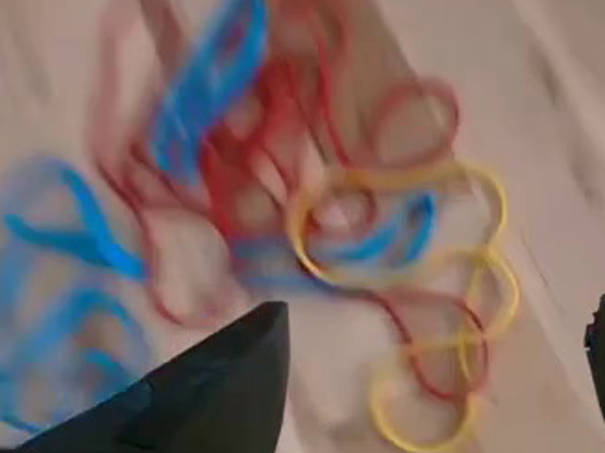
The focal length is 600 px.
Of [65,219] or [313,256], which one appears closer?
[313,256]

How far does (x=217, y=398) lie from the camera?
0.244 ft

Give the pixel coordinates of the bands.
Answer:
(322, 206)

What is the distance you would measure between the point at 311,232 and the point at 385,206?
0.092ft

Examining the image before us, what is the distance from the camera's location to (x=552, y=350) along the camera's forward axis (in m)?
0.180

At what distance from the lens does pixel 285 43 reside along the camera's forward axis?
0.765 ft

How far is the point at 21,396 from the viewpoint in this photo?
242mm

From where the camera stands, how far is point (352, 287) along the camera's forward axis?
20.6cm

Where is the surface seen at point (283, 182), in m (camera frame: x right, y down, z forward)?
(-0.006, -0.016, 0.222)

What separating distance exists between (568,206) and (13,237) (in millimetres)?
214

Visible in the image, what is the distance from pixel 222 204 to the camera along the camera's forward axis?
0.229 metres

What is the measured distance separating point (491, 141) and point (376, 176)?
4.1 centimetres

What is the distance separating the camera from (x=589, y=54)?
192mm

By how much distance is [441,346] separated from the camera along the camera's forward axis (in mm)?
192

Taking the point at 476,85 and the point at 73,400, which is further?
the point at 73,400

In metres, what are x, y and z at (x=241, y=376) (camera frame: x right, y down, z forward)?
(-0.008, 0.020, 0.082)

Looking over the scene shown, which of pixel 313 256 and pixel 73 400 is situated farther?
pixel 73 400

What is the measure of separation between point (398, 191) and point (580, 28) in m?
0.084
